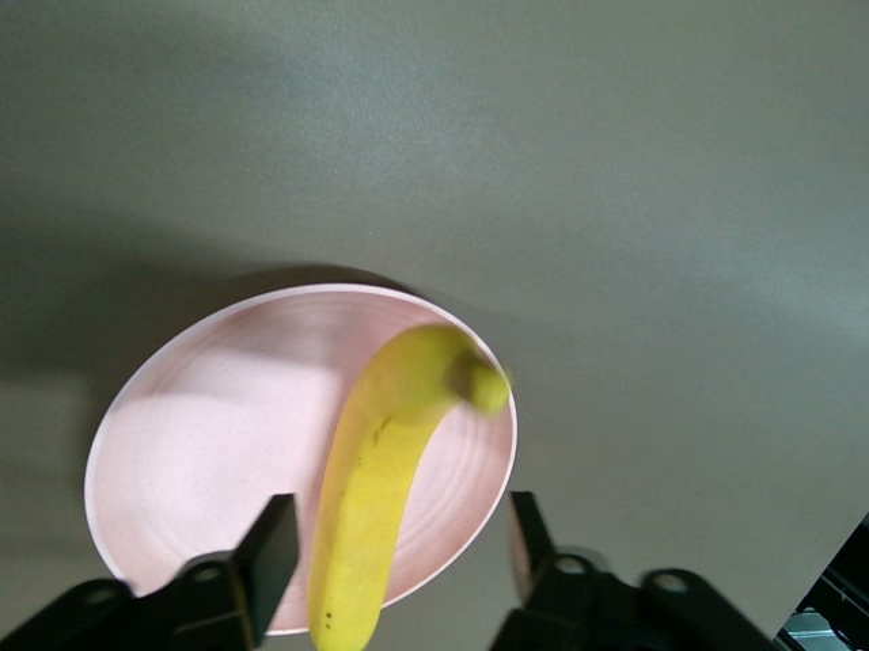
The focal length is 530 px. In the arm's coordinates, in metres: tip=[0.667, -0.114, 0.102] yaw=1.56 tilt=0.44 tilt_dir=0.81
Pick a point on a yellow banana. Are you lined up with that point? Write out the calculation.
Yellow banana: at (386, 475)
Going straight down, the gripper lands at: (349, 386)
Offset right in the image: about 0.007 m
Offset up in the image: about -0.028 m
Image right, in the arm's axes = (cos(yaw), sin(yaw)) = (cos(1.56), sin(1.56)) = (0.011, 1.000)
Image up, in the arm's axes = (-sin(yaw), cos(yaw)) = (-1.000, 0.011)
Move = offset right * image right + offset up * image up = 0.007 * (0.011, 1.000) + (-0.028) * (-1.000, 0.011) = (0.028, 0.007) m
Goal = tip + move = (0.667, -0.114) + (0.028, 0.007) = (0.695, -0.107) m
Distance to move = sqrt(0.028^2 + 0.007^2) = 0.029 m
Lined up (within 0.02 m)? 0.029 >= 0.02, so no
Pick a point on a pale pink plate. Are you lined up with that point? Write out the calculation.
Pale pink plate: at (204, 419)
Going straight down, the gripper lands at: (349, 386)
Offset right in the image: about -0.063 m
Offset up in the image: about -0.006 m
Image right, in the arm's axes = (cos(yaw), sin(yaw)) = (cos(1.56), sin(1.56)) = (0.011, 1.000)
Image up, in the arm's axes = (-sin(yaw), cos(yaw)) = (-1.000, 0.011)
Move = offset right * image right + offset up * image up = -0.063 * (0.011, 1.000) + (-0.006) * (-1.000, 0.011) = (0.005, -0.063) m
Goal = tip + move = (0.667, -0.114) + (0.005, -0.063) = (0.672, -0.177) m
Distance to move = sqrt(0.005^2 + (-0.063)^2) = 0.063 m
Lined up (within 0.02 m)? 0.063 >= 0.02, so no
